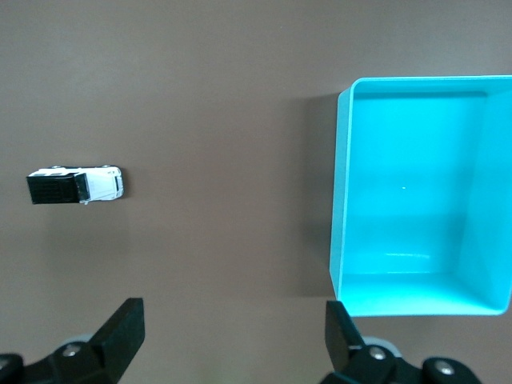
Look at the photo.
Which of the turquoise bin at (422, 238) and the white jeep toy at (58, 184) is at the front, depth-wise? The white jeep toy.
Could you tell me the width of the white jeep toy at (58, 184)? ~0.05 m.
